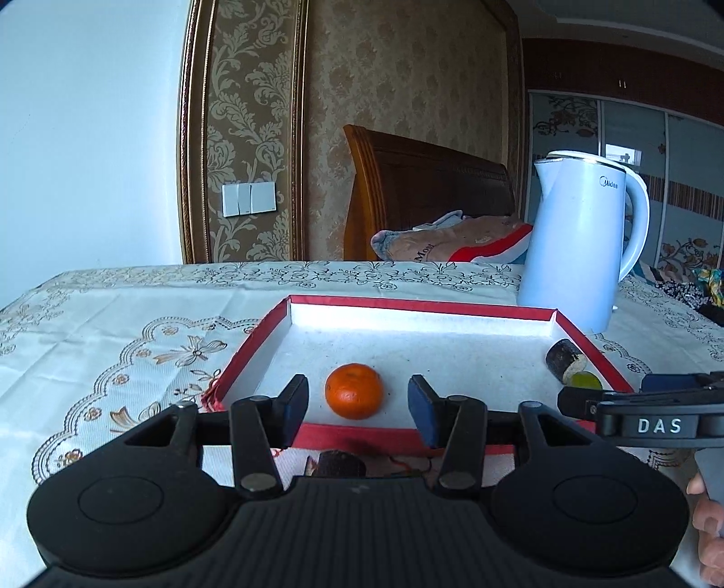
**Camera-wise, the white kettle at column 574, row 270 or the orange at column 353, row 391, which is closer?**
That's the orange.

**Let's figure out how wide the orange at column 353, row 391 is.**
Something like 0.040 m.

